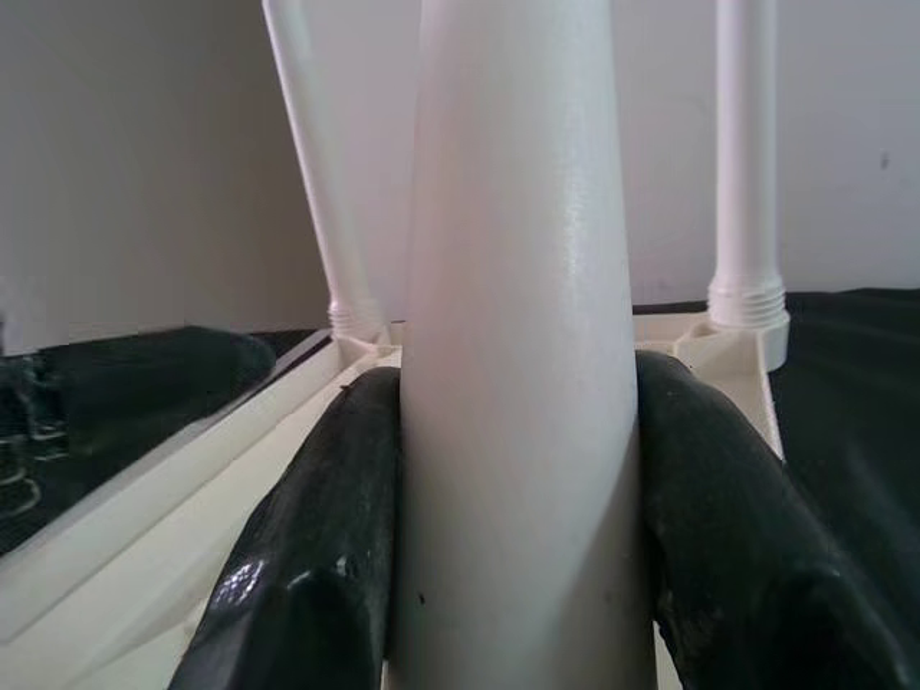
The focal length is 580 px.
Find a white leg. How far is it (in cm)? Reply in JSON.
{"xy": [522, 578], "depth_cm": 6.5}
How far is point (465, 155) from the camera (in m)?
0.08
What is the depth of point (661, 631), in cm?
6.4
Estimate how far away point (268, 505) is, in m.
0.06
